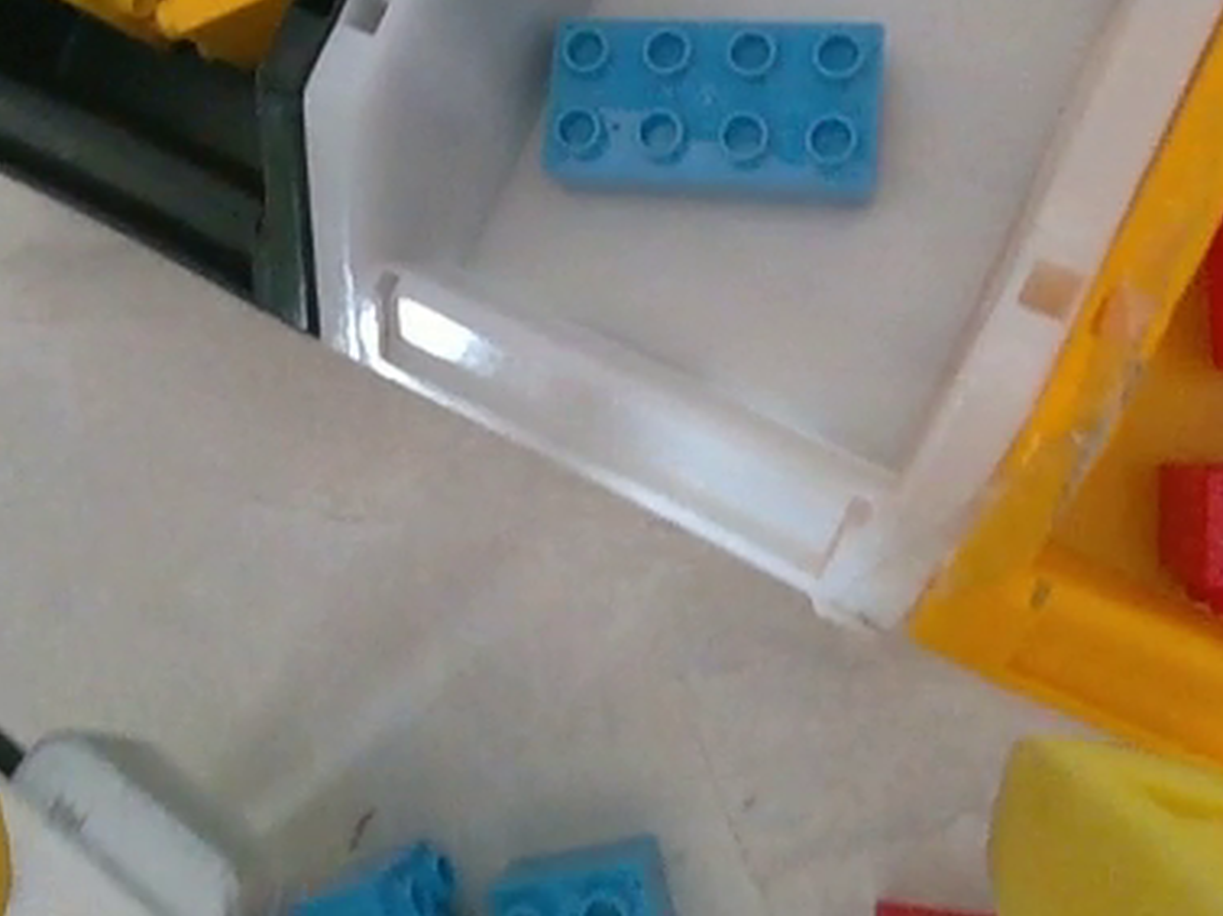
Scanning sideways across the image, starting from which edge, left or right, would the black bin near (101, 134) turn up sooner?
left

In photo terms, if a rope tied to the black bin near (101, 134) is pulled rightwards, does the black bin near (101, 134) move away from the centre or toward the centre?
toward the centre

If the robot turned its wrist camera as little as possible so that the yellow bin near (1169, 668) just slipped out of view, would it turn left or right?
left

